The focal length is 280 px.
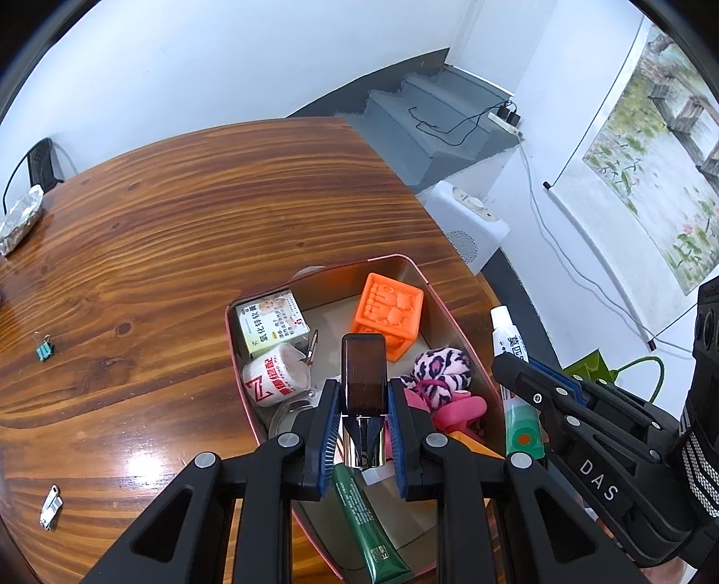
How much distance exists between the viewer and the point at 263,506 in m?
0.048

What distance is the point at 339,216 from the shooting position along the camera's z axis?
360 mm

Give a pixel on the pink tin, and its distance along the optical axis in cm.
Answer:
(459, 333), 22.9 cm

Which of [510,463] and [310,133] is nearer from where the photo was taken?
[510,463]

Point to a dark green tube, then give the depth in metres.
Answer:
(369, 526), 0.146 metres

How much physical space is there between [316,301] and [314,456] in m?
0.204

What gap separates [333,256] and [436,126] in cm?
135.9

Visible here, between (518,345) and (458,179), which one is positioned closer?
(518,345)

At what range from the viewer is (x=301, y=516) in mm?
147

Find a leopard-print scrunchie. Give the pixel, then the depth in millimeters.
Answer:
(443, 369), 217 millimeters

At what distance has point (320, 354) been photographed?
9.94 inches

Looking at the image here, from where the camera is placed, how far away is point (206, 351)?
231mm

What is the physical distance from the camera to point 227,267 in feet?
0.925

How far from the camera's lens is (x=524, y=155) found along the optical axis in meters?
0.952

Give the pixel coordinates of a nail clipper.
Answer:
(51, 508)

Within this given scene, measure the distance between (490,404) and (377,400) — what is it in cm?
14.5

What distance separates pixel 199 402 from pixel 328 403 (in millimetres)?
178

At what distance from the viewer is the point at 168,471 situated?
0.166 metres

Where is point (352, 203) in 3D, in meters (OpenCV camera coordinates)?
(-0.018, -0.164, 0.382)

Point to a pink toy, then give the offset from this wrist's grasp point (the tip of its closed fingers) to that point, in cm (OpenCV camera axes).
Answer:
(459,407), offset (7.2, 3.4, 6.3)

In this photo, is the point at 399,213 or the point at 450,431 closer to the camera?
the point at 450,431

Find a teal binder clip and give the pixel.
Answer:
[44, 351]

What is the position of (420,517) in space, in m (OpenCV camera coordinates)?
(0.049, 0.173, 0.189)
